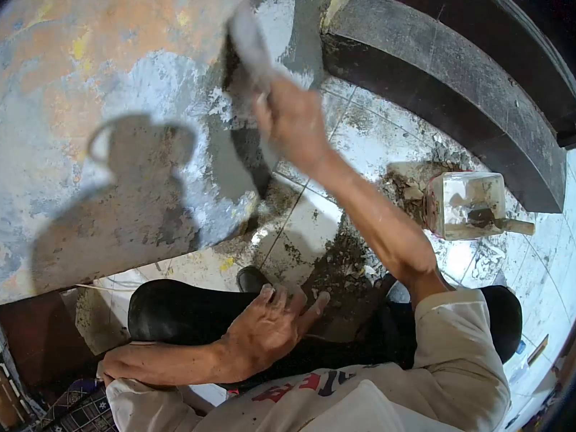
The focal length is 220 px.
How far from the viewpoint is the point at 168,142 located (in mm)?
216

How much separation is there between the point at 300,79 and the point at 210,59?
0.331m

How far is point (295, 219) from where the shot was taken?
0.629 m

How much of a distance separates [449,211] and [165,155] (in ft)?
2.181

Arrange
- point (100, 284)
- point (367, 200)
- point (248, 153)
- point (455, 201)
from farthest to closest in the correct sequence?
point (100, 284), point (455, 201), point (248, 153), point (367, 200)

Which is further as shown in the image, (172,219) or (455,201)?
(455,201)

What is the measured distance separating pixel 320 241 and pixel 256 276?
216 mm

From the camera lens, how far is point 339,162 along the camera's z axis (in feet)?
0.899

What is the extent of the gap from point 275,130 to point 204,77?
10.8 cm

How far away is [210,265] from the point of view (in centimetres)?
68.5

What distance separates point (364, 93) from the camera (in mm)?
578

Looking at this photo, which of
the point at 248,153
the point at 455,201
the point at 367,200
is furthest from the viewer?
the point at 455,201

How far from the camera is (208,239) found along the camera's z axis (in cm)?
44.4

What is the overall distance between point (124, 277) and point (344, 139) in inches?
41.72

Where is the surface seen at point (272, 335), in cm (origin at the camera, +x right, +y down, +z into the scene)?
(-1.7, 14.4, 24.0)

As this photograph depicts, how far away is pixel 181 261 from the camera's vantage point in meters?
0.713

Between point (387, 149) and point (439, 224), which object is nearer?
point (439, 224)

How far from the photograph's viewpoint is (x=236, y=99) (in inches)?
11.47

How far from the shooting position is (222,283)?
0.679 metres

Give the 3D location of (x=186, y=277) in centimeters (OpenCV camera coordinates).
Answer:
(-35.4, 21.8, 70.3)

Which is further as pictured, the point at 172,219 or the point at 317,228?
the point at 317,228

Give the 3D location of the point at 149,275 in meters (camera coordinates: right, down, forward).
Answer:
(-0.555, 0.238, 0.746)

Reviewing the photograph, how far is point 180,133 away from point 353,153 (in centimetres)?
48.7
